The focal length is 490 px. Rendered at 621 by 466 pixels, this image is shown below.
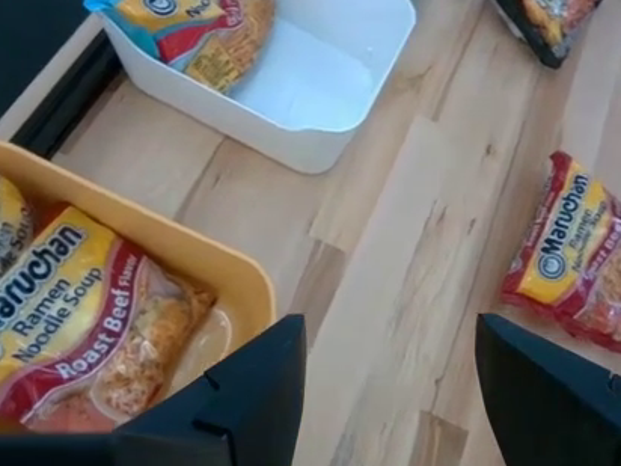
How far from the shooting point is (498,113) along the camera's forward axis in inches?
17.70

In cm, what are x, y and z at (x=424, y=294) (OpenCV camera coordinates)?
(8.9, 4.8, 37.5)

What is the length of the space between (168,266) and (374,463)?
0.192 meters

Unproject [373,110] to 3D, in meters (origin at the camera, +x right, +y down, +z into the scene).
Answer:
(0.055, -0.106, 0.427)

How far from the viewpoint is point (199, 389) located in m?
0.070

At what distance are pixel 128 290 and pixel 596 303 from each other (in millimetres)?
336

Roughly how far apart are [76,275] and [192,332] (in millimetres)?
79

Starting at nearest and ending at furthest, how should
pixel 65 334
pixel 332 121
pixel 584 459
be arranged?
pixel 584 459
pixel 65 334
pixel 332 121

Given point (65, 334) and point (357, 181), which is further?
point (357, 181)

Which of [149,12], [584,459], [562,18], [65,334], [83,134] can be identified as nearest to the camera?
[584,459]

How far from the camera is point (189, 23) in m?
0.347

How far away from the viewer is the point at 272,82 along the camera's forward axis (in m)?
0.414

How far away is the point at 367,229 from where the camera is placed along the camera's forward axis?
38.7 cm

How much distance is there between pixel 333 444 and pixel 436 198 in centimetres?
21.1

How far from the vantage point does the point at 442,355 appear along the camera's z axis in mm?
361

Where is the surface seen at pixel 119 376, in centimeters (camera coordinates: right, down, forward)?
(-10.2, 7.7, 26.7)

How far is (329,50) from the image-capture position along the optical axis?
1.420 ft

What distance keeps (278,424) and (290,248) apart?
293 millimetres

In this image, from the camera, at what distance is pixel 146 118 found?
0.385 m

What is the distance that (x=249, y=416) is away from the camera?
64 millimetres

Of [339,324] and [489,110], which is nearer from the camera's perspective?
[339,324]

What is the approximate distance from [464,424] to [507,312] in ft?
0.315

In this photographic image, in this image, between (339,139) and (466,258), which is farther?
(466,258)
